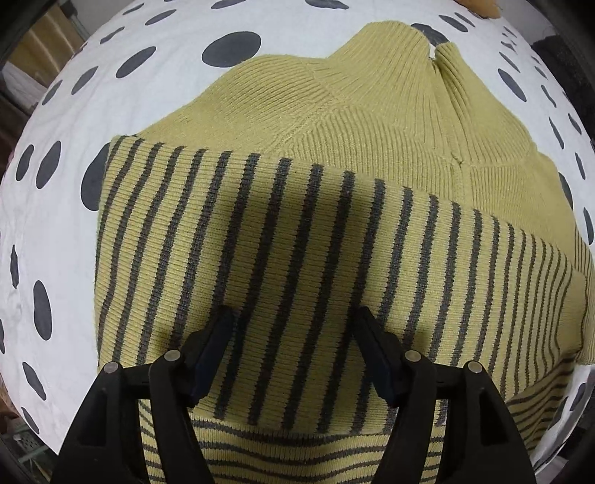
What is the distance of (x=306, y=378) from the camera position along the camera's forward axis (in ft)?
0.361

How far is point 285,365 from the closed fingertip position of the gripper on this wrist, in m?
0.034

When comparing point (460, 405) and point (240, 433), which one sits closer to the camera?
point (460, 405)

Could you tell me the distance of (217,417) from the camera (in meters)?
0.101

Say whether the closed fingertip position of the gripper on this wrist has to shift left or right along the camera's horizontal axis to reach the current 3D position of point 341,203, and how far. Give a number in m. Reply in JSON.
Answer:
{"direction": "right", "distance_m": 0.027}

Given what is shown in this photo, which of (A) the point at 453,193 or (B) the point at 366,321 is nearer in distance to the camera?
(B) the point at 366,321

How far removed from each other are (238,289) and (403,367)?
8.4 centimetres

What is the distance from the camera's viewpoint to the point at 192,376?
0.065 meters

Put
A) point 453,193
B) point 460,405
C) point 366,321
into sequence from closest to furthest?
point 460,405 → point 366,321 → point 453,193

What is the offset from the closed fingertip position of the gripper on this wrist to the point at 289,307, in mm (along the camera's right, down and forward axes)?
(-1, -5, -17)

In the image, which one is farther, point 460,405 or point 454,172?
point 454,172

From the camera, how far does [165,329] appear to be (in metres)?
0.103

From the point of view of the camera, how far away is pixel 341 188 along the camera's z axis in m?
0.120

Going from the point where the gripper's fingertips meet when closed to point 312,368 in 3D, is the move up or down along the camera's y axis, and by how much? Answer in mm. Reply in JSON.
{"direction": "down", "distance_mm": 29}

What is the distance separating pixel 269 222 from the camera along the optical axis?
118 mm

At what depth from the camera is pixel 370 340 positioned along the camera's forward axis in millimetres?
90

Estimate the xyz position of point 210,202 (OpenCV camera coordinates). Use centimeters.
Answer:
(-4.4, -2.5, 11.7)

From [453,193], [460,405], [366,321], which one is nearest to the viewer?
[460,405]

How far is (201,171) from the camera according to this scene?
119 millimetres

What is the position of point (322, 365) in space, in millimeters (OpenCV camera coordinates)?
(16, 62, 112)

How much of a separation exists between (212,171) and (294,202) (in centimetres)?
5.0

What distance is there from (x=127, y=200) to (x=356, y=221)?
135 mm

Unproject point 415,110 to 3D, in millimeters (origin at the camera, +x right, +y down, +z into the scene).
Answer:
(90, -101, 129)

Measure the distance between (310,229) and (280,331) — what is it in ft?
0.179

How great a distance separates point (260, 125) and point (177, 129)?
0.180ft

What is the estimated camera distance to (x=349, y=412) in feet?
0.355

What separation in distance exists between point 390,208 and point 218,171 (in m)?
0.099
